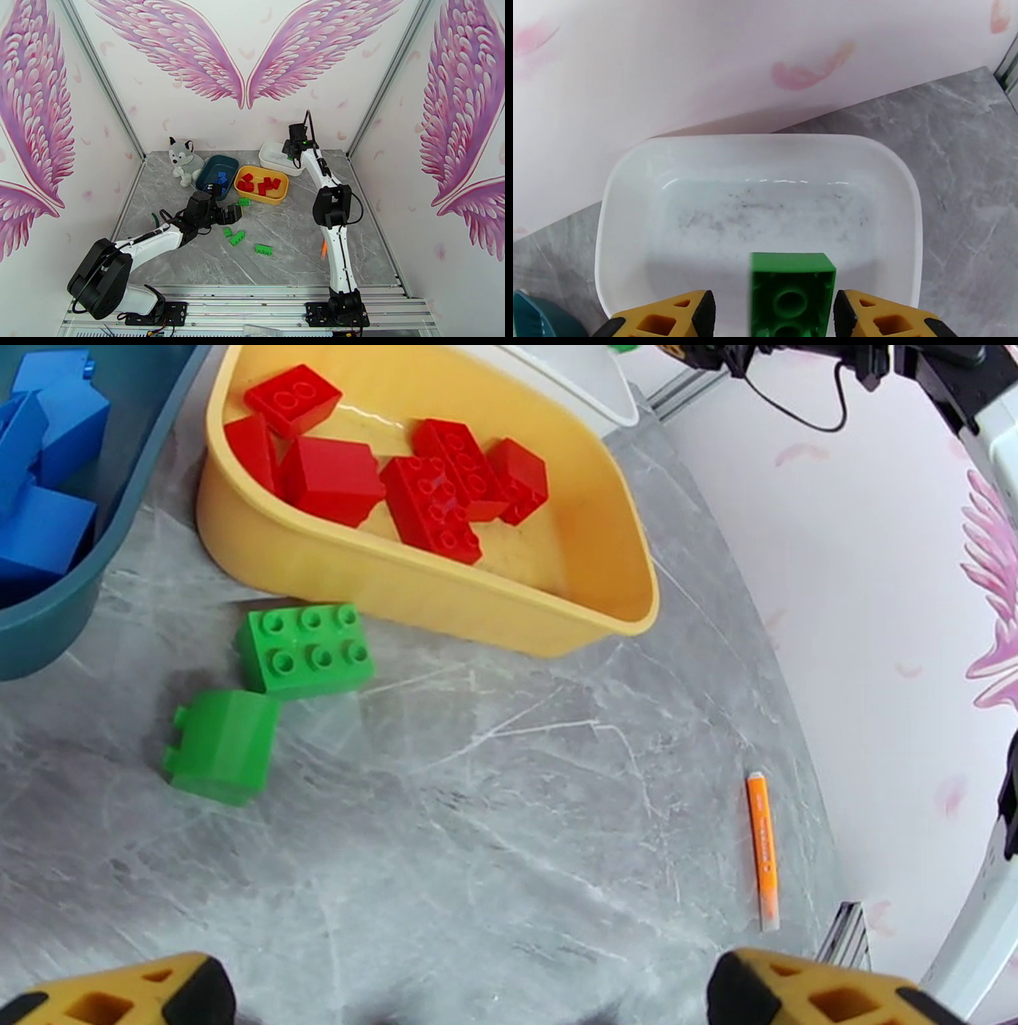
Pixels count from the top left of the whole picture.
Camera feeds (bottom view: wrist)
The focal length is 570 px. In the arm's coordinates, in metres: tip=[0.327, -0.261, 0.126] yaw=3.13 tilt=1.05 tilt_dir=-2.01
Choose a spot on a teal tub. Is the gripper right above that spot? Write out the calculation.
Teal tub: pixel (35, 634)
Spot straight below the gripper: (280, 964)
Gap right in the picture ≈ -0.104 m
Gap up in the picture ≈ 0.076 m
Picture right, in the arm's axes = (cos(yaw), sin(yaw)) = (cos(3.13), sin(3.13)) = (-1.000, 0.012)
Picture up, in the arm's axes = (-sin(yaw), cos(yaw)) = (-0.012, -1.000)
Move = gap right × picture right + gap up × picture up = -0.104 × (-1.000, 0.012) + 0.076 × (-0.012, -1.000) = (0.103, -0.077) m
Target = tip + move = (0.327, -0.261) + (0.103, -0.077) = (0.430, -0.338) m
Distance to move = √(0.103² + (-0.077)²) = 0.129 m
Lined up (within 0.02 m)? 0.129 ≥ 0.02, so no
